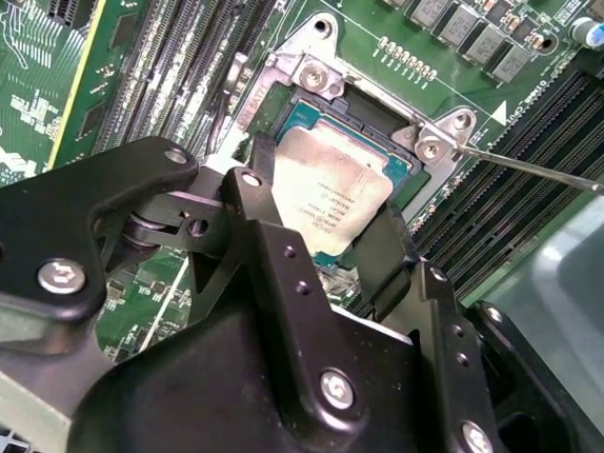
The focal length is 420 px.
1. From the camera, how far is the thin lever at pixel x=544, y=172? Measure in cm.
10.9 centimetres
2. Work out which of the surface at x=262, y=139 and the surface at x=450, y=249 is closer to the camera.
the surface at x=262, y=139
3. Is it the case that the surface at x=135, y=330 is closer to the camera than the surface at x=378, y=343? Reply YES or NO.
NO
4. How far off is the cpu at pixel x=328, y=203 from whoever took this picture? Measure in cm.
14.9 centimetres
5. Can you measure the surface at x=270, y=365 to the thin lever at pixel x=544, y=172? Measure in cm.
8.7 centimetres
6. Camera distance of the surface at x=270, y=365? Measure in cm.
7.0 centimetres
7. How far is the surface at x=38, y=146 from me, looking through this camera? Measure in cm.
14.8 centimetres
